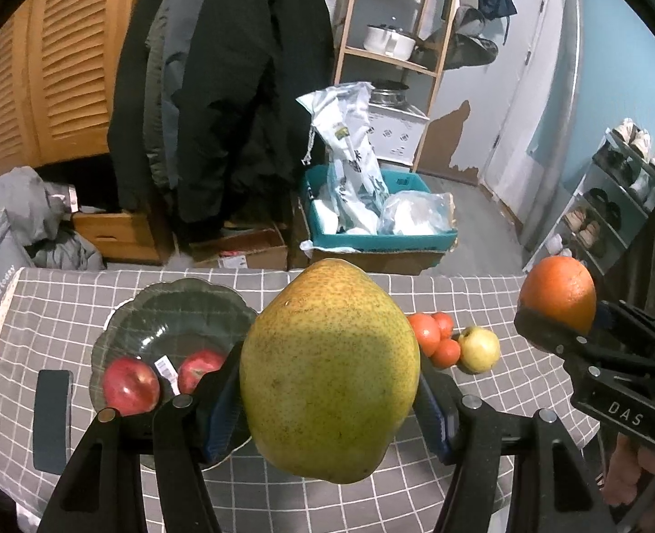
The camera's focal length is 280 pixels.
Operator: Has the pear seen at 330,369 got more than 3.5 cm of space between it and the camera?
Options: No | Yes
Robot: Yes
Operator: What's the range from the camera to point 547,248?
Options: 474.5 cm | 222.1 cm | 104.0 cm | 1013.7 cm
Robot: 104.0 cm
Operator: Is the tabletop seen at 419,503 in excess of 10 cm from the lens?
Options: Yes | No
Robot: Yes
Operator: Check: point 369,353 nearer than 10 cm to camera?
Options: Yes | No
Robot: Yes
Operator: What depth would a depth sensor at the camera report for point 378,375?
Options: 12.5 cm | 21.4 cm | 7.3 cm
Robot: 7.3 cm
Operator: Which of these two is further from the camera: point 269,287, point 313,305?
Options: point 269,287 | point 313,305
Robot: point 269,287
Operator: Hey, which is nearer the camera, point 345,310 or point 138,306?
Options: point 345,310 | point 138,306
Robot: point 345,310
